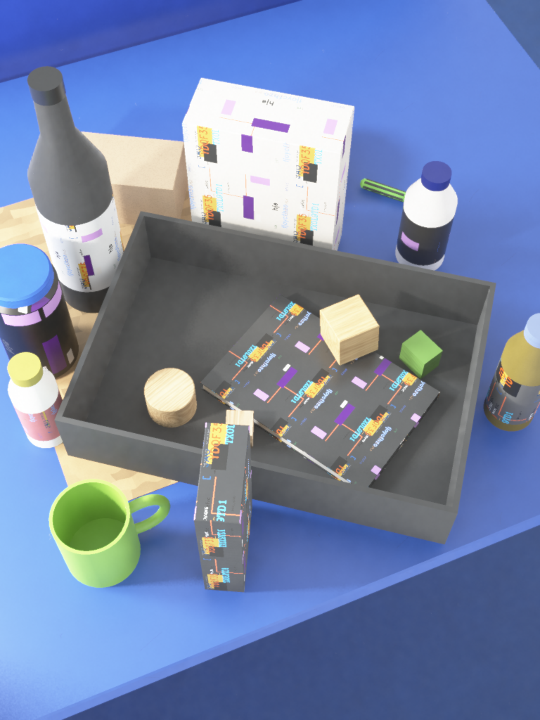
Out of the screwdriver at column 383, row 190 and the bottle at column 35, row 399, the one further from the camera is the screwdriver.
The distance from the camera to point column 467, row 12 exceeds that to point column 395, row 240 by 20.1 cm.
Looking through the camera, the cylinder at column 170, row 397 is about 100.0 cm away.
The z-distance from the camera to point column 82, row 337 is 108.1 cm.
